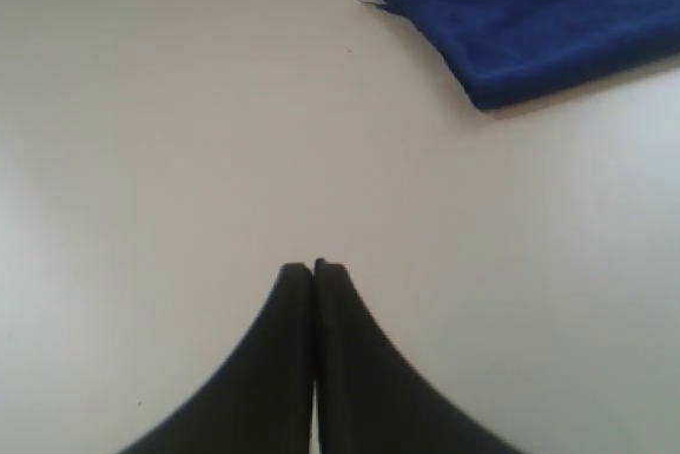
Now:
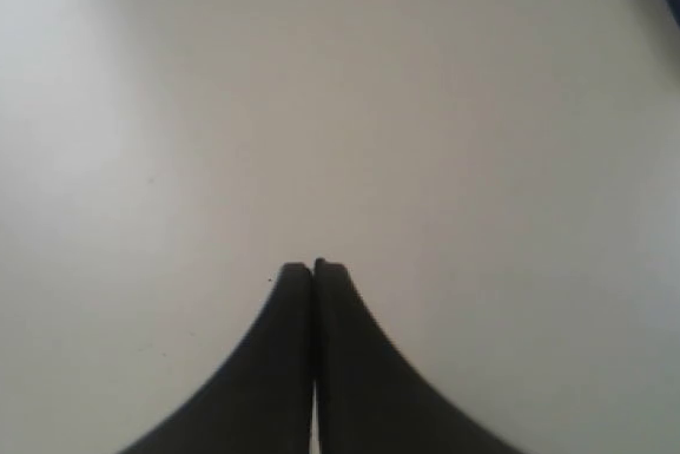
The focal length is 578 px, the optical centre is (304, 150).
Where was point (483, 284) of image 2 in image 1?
hidden
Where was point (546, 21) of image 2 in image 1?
[351, 96]
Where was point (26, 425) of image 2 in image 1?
out of view
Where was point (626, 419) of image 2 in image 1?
hidden
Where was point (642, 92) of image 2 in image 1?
[435, 142]
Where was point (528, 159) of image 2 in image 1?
[353, 226]
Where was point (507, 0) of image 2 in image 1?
[317, 83]
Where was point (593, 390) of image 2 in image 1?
hidden
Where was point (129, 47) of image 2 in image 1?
out of view
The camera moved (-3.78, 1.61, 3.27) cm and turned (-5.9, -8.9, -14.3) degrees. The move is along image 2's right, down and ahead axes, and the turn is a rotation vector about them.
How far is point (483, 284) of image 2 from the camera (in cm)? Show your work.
In image 1: hidden, so can't triangulate
Depth by eye ≈ 23.2 cm
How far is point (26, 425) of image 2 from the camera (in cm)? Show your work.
In image 1: out of view, so can't triangulate
Depth by eye ≈ 20.8 cm
